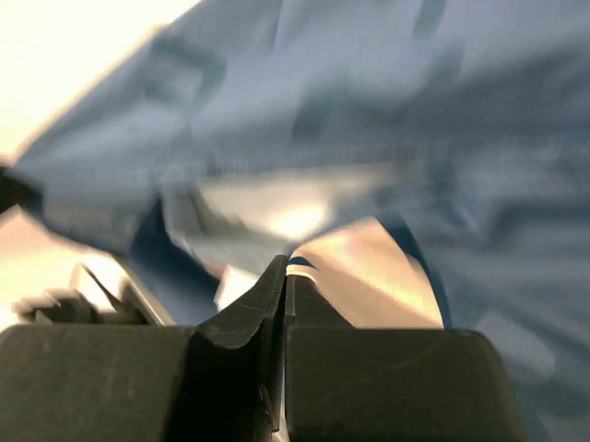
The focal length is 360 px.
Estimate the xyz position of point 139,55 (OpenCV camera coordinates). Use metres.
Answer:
(-0.091, -0.091, 0.200)

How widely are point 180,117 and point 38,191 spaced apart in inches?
3.93

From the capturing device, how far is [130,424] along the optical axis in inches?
1.12

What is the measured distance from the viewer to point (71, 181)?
0.21 m

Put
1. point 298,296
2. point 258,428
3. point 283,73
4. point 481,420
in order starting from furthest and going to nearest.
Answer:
point 283,73 → point 298,296 → point 258,428 → point 481,420

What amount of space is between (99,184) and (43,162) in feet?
0.11

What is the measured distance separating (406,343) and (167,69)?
21.3 cm

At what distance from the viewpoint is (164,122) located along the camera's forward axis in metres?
0.21

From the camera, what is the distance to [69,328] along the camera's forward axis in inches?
1.34

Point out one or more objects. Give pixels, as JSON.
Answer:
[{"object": "pillowcase", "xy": [369, 110]}]

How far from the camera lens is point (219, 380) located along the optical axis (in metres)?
0.04

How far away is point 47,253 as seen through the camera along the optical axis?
27.66 inches

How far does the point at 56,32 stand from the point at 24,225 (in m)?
0.35

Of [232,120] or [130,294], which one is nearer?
[232,120]

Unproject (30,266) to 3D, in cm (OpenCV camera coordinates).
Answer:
(-53.6, 9.5, 70.4)

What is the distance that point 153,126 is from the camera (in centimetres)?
20.7

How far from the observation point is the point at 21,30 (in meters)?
0.59

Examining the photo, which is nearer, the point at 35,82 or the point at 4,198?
the point at 4,198
